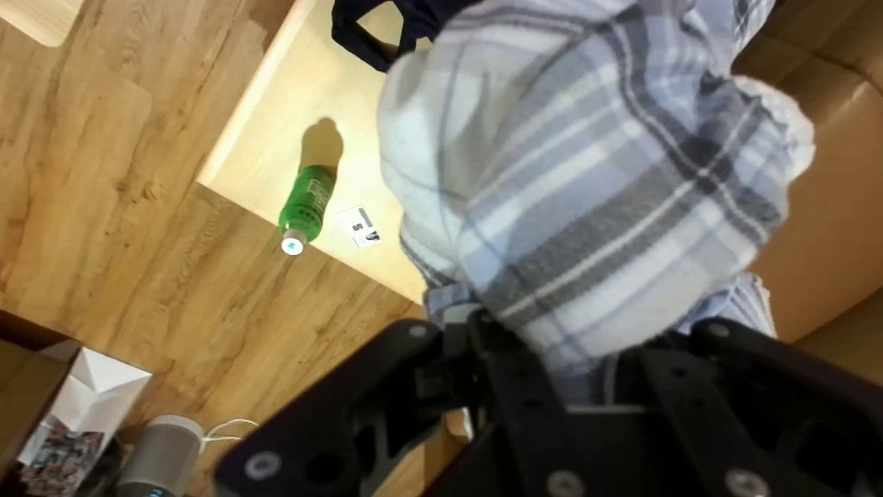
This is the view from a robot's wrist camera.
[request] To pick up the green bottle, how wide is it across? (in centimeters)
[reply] Looks like 6.0 cm.
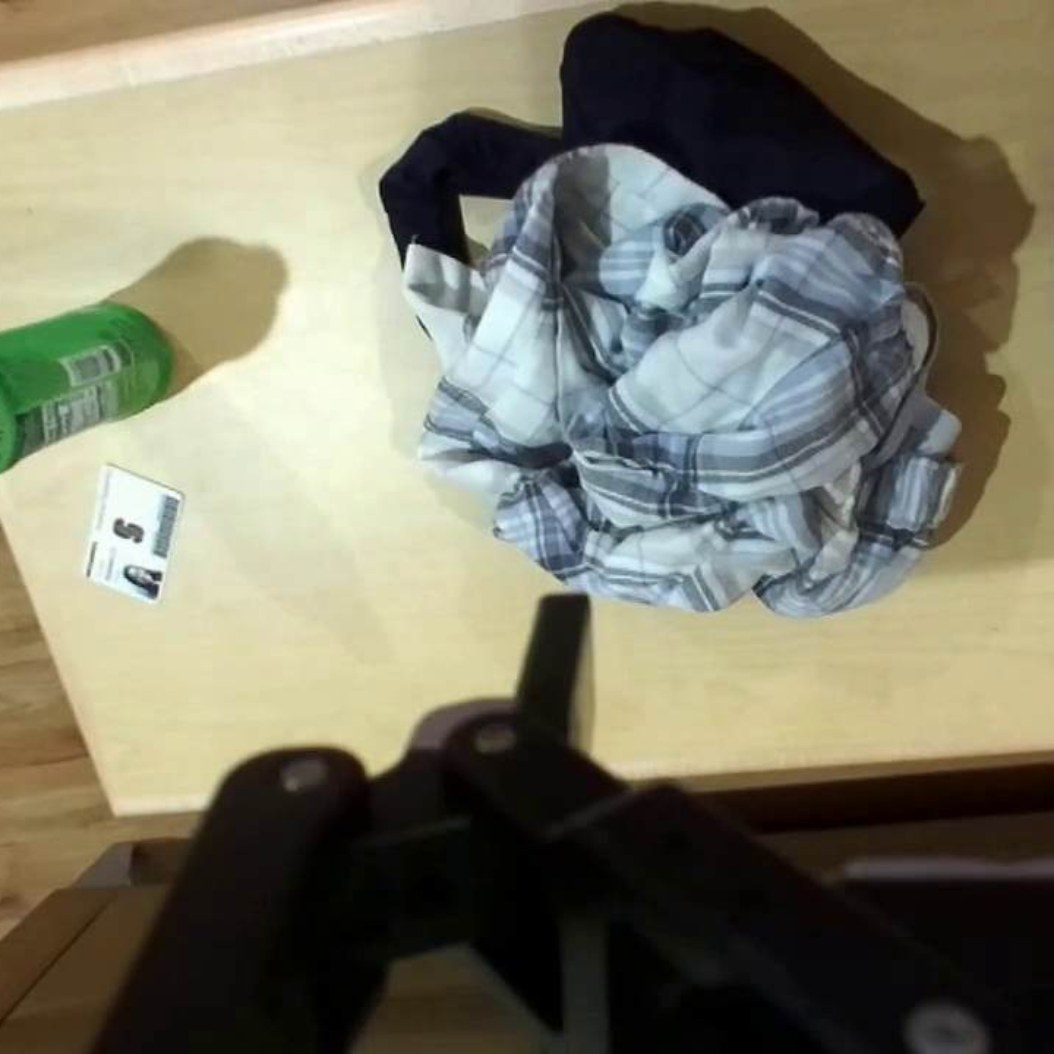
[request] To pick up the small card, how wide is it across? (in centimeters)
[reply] Looks like 5.5 cm.
